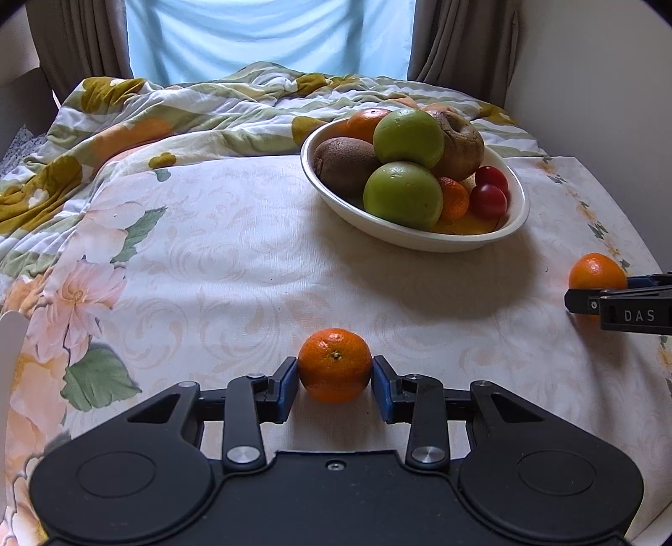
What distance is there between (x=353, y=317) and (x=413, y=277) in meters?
0.052

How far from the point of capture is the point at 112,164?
0.559 m

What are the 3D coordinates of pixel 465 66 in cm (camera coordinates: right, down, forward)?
(57.3, -100.1, 102.3)

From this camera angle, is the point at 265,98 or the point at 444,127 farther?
the point at 265,98

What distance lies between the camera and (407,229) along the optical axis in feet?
0.600

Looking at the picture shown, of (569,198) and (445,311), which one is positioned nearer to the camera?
(445,311)

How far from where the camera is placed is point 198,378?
158 mm

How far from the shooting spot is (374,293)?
196mm

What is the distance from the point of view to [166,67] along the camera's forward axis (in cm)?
101.1

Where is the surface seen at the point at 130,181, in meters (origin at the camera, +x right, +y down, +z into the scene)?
(-0.222, -0.121, 0.270)

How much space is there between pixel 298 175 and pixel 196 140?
1.569ft

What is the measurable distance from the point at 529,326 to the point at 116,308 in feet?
0.941

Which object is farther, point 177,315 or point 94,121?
point 94,121

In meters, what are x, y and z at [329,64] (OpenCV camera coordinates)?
(-0.031, -1.039, 1.147)

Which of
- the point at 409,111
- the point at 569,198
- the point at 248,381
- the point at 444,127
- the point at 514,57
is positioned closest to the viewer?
the point at 248,381

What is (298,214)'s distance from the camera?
0.238 meters

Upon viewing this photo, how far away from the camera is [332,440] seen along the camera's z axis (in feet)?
0.470

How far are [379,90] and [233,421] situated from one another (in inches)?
41.84

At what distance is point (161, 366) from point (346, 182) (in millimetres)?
176

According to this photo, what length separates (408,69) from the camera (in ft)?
3.718

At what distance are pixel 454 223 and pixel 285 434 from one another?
19.2 cm

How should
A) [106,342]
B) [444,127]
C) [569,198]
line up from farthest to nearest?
[569,198] > [444,127] > [106,342]

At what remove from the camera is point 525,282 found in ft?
0.685
